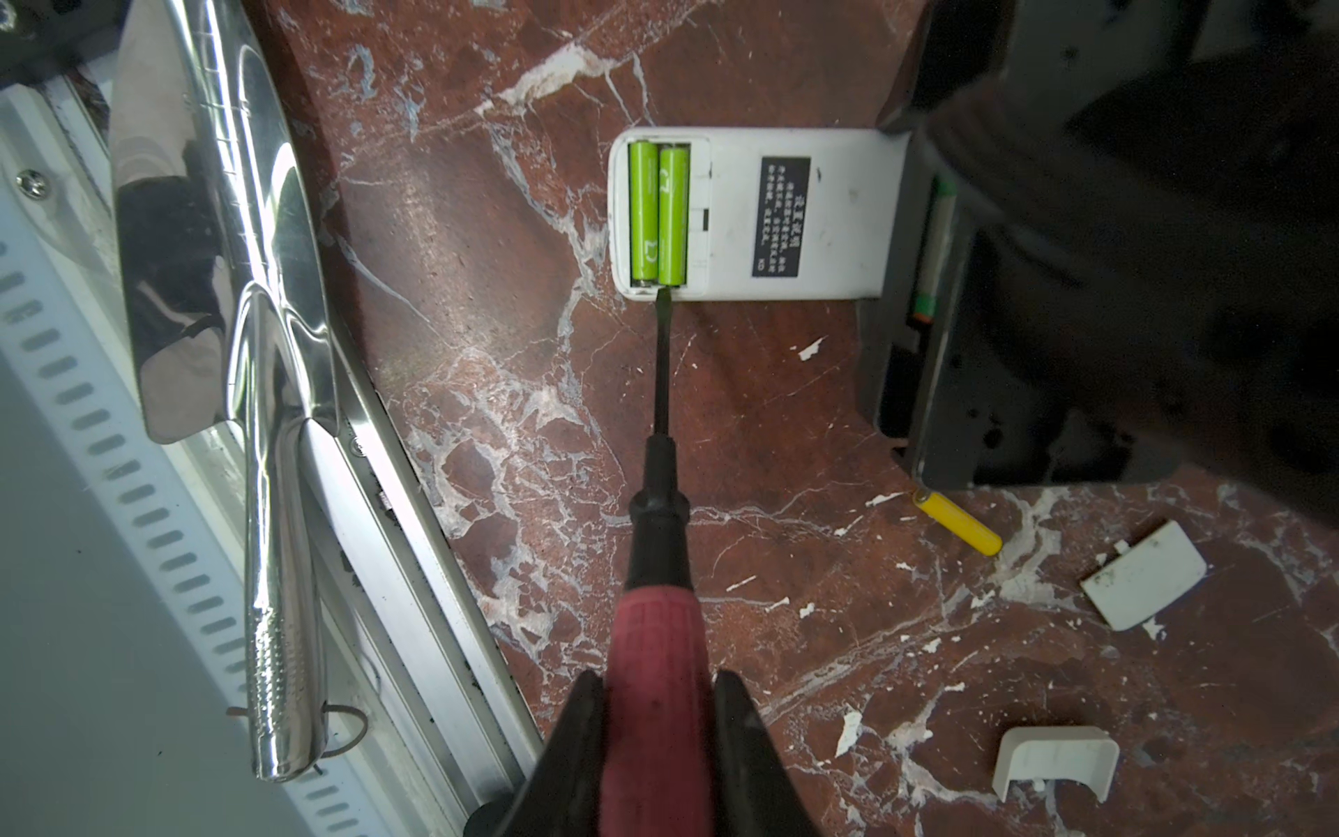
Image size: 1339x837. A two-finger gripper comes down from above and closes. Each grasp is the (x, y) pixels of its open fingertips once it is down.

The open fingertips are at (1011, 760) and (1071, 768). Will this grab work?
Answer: No

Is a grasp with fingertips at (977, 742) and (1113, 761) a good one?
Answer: Yes

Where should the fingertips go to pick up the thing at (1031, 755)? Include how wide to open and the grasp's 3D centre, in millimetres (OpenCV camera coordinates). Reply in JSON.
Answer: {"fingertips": [[975, 767], [1110, 727]], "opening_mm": 71, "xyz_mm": [206, 160, 248]}

